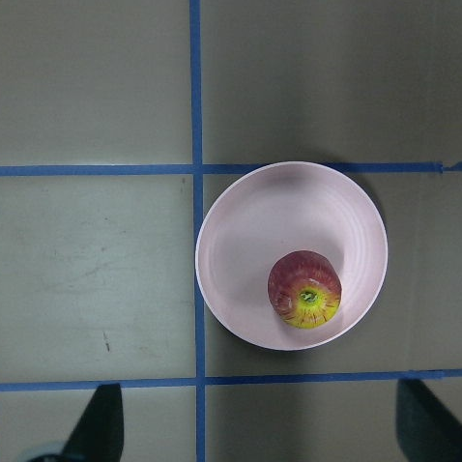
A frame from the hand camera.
Operator: Stitching this image onto the right end of a panorama, would the apple sit nearer the stitch line than the far edge?
Robot: No
Operator: If the pink plate located at 286,208 were tagged 'small' and the apple tagged 'large', would the tags be wrong?
Robot: Yes
Operator: Is the apple neither left of the centre nor in the exact middle of the photo?
Robot: Yes
Operator: When grasped by the same hand, would the apple stick out less far from the fingers than the pink plate located at 286,208?
Robot: Yes
